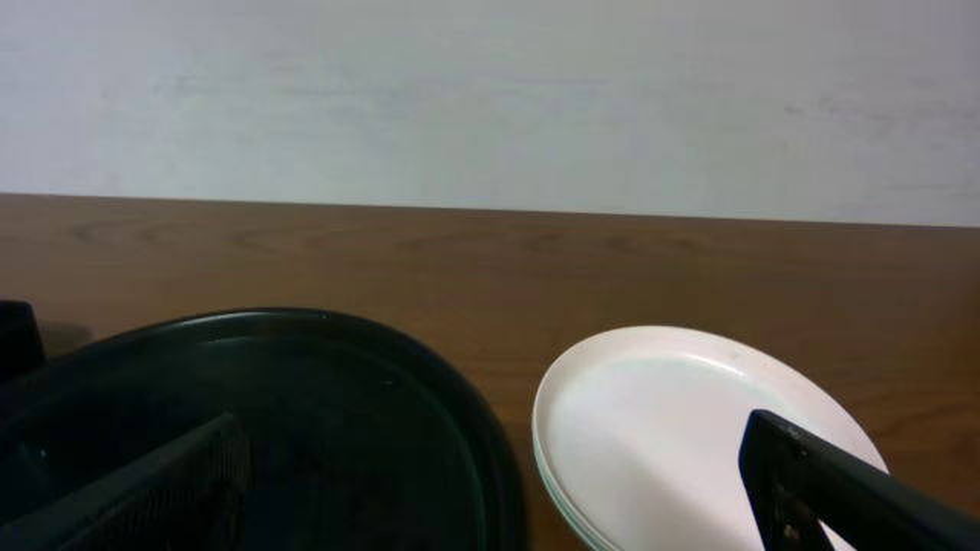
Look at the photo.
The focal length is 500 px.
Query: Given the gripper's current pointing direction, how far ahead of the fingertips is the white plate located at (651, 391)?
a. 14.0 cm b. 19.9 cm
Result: b.
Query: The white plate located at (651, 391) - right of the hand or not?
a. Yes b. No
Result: a.
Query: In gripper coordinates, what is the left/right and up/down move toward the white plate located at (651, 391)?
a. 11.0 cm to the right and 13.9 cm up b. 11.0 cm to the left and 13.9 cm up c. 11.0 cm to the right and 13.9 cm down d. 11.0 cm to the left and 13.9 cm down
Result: c.
